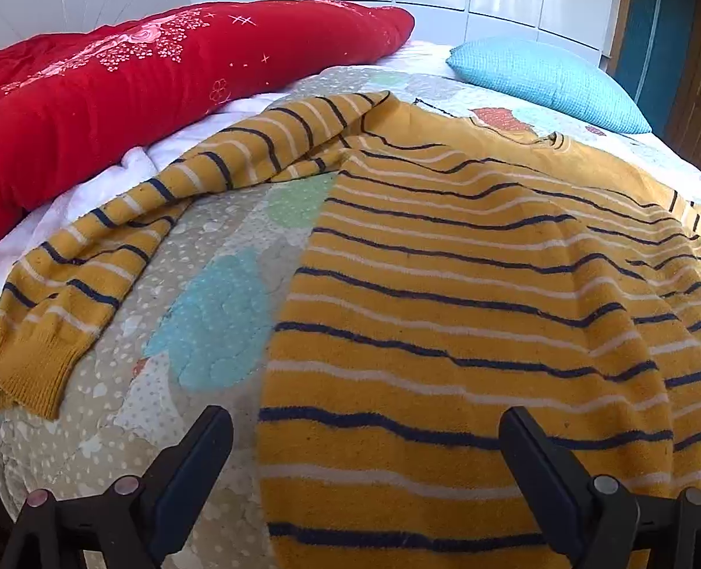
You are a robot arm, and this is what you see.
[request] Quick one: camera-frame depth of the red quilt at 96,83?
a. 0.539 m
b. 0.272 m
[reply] b. 0.272 m
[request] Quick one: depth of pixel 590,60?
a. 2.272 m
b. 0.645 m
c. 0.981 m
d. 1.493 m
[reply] d. 1.493 m
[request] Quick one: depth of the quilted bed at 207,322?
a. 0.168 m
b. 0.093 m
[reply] a. 0.168 m
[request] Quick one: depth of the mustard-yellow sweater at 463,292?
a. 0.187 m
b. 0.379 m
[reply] a. 0.187 m
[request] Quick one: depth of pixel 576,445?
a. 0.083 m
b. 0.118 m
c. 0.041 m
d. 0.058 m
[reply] b. 0.118 m
